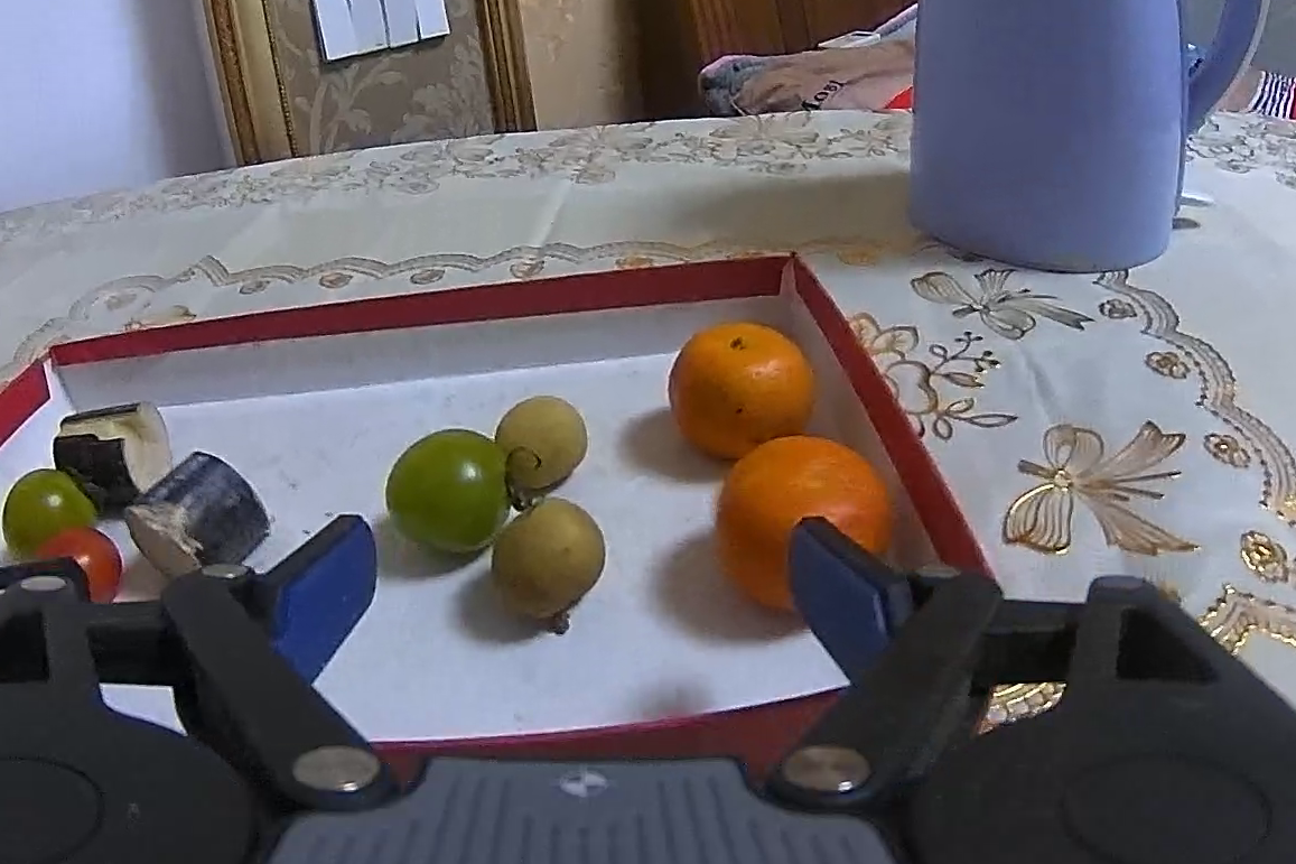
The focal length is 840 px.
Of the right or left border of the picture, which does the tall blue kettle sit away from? left
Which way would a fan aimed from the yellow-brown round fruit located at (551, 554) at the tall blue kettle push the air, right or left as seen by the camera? right
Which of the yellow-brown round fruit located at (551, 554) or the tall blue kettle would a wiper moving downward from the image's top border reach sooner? the tall blue kettle
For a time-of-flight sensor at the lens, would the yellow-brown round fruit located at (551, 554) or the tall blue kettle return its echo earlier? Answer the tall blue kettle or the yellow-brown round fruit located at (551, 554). the yellow-brown round fruit
